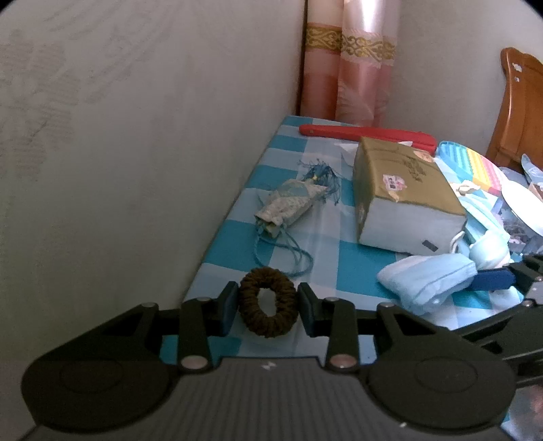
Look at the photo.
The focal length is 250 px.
Check whether the distance from the camera to the spot at (285, 66) exceeds 560 millimetres.
Answer:
Nope
camera to the spot at (281, 143) distance pls
Report lengths in mm. Roughly is fine. Just the number.
Answer:
367
Is it the case that the spot at (460, 190) lies farther from the camera than the spot at (235, 353)?
Answer:
Yep
Estimate the distance from the camera to the spot at (157, 156). Report lengths in mm. Roughly is fine. Just the number.
Answer:
116
